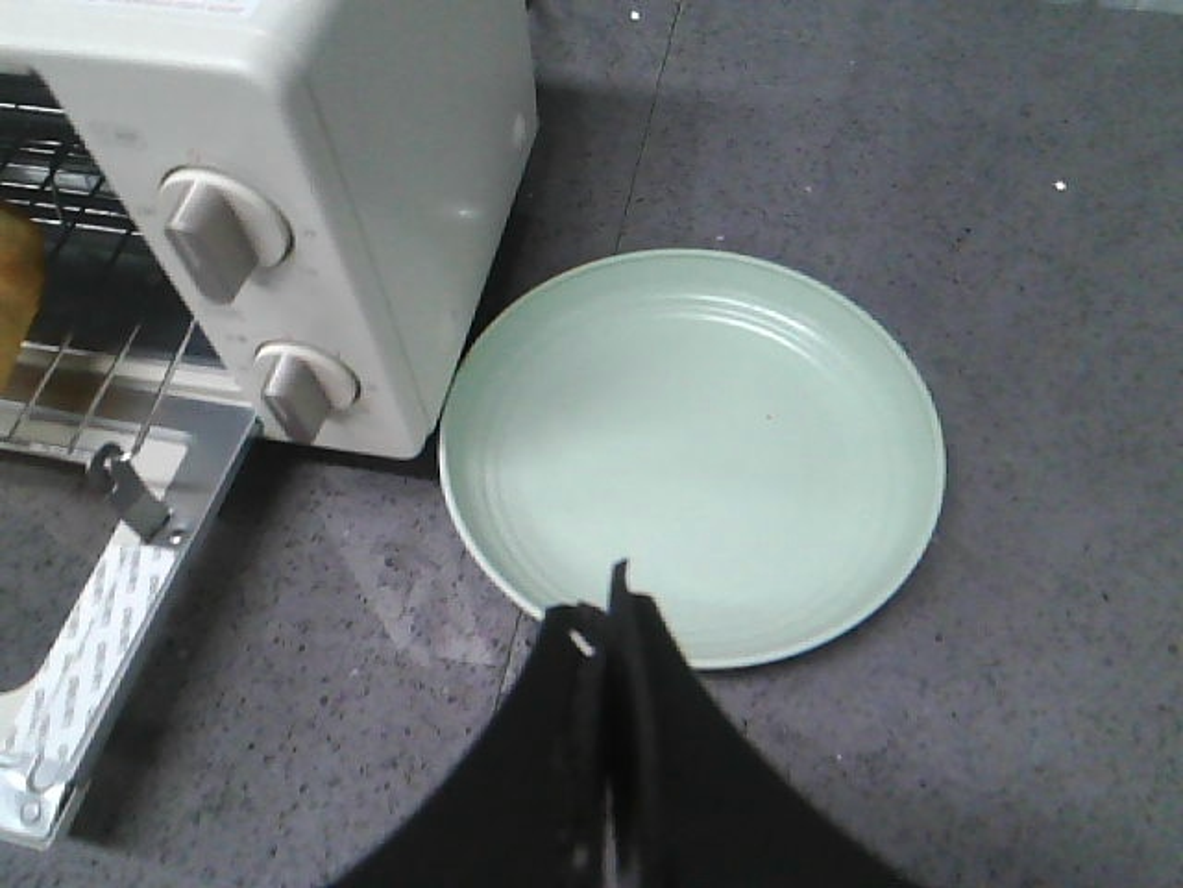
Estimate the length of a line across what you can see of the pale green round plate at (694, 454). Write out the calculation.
Real span ≈ 19.2 cm
Opposite edges: (456, 379), (934, 527)
Span in pixels = √((934 − 456)² + (527 − 379)²) = 500 px
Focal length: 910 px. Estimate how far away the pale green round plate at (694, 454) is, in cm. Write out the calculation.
Depth = focal length × real span / span in pixels = 910 × 19.2 / 500 = 34.9 cm
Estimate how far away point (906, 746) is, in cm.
31.6
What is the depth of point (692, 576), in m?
0.35
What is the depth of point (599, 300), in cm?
40.9
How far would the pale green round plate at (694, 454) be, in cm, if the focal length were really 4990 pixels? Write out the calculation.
Depth = focal length × real span / span in pixels = 4990 × 19.2 / 500 = 191.6 cm
